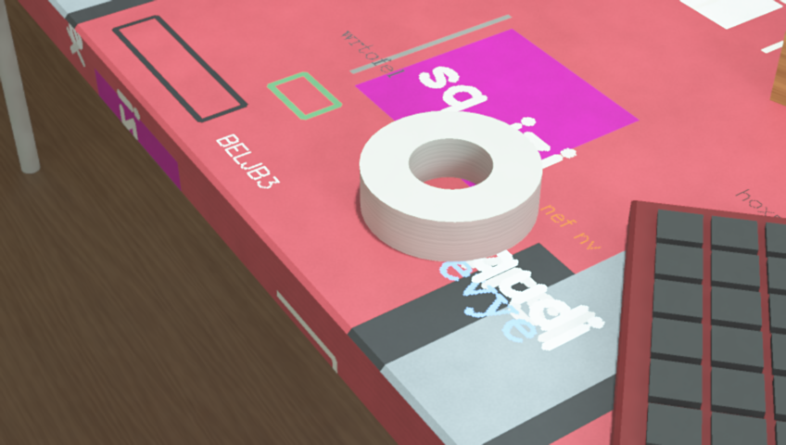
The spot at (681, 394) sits 392 mm from the camera.
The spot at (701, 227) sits 453 mm from the camera.
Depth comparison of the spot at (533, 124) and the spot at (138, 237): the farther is the spot at (138, 237).
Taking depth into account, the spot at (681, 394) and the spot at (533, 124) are 170 mm apart.
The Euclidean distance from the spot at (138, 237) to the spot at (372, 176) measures 1437 mm.
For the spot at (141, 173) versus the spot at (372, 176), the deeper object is the spot at (141, 173).
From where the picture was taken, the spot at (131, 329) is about 1716 mm away.
